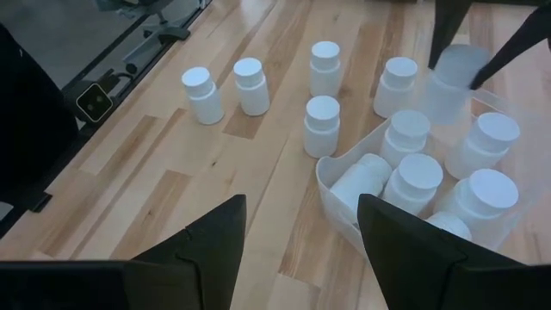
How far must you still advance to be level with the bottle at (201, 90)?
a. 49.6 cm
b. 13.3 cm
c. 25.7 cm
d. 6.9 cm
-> c.
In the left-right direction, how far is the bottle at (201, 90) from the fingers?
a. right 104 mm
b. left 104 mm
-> b.
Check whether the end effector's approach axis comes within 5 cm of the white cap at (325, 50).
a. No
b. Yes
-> a.
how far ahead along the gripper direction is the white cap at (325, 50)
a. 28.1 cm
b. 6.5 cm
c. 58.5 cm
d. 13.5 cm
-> a.
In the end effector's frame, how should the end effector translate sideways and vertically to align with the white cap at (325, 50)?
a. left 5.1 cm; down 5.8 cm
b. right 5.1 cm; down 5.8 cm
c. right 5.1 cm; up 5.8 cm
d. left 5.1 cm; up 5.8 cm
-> c.
